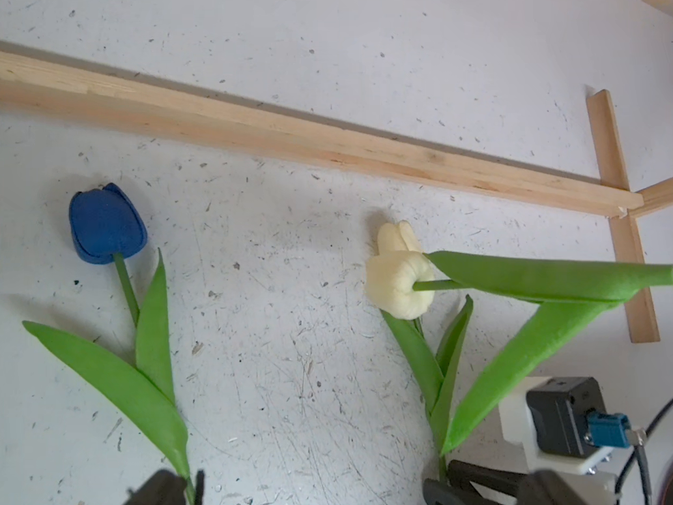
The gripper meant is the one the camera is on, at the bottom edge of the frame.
How big is the sideways gap from the hand to the cream tulip at (x=415, y=355), and which way? Tell me briefly.
Estimate: 45 mm right.
How big is the sideways gap from the hand to the blue tulip at (x=108, y=223), and which way? Tell me briefly.
Estimate: 138 mm left.
How far forward, along the gripper's axis, is the cream tulip at (x=415, y=355) from the tips of the jaws? Tell me briefly.
About 198 mm along the axis.
How far in front of the tool tip does the blue tulip at (x=108, y=223) sit along the gripper's pointing direction, ignoring sideways offset? Tell me briefly.
159 mm along the approach axis.
